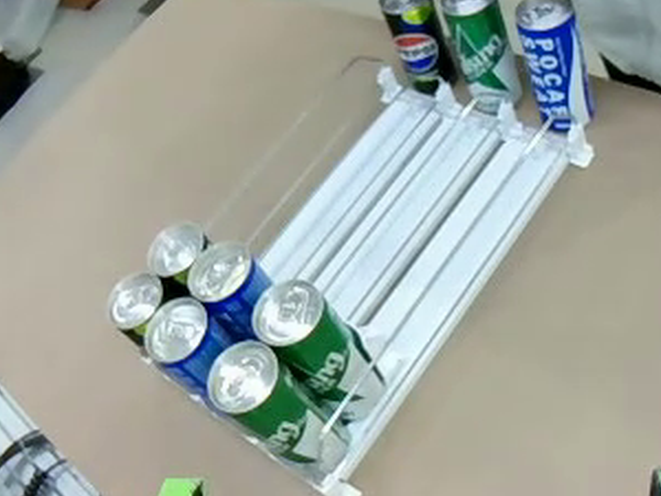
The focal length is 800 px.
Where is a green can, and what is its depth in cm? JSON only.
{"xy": [294, 322], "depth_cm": 52.0}
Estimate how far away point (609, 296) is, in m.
0.631
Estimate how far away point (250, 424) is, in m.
0.512
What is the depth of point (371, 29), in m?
0.911
